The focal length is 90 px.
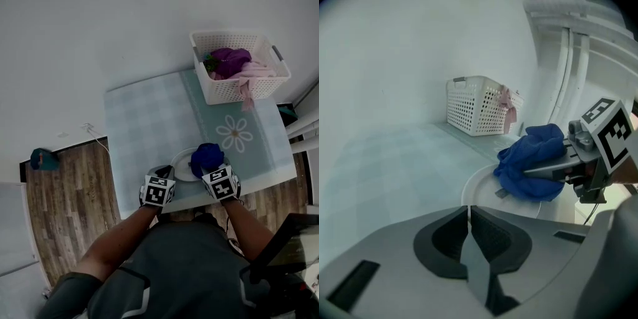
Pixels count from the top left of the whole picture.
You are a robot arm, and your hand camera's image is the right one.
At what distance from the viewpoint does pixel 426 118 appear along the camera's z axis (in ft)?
1.332

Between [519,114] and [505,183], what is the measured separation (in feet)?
3.692

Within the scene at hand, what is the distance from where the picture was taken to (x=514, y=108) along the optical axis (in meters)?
0.345

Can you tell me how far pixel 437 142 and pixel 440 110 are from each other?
25.7 centimetres

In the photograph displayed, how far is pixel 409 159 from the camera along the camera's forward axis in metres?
0.188

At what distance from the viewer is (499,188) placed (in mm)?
176

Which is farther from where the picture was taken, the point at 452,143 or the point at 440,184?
the point at 452,143

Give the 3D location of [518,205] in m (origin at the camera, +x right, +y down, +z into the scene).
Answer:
(0.072, 0.082, 0.153)

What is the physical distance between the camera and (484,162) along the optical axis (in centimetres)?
24.3

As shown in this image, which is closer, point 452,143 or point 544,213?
point 544,213

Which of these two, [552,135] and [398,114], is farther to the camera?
[398,114]

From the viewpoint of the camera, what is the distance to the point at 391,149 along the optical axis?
20.1 cm

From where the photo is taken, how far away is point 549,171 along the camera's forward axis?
0.123 m

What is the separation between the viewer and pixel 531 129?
16.4cm

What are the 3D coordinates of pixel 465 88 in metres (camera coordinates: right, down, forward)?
(-0.044, -0.266, 0.300)

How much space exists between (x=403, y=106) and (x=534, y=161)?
498 mm

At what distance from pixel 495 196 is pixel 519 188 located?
43mm
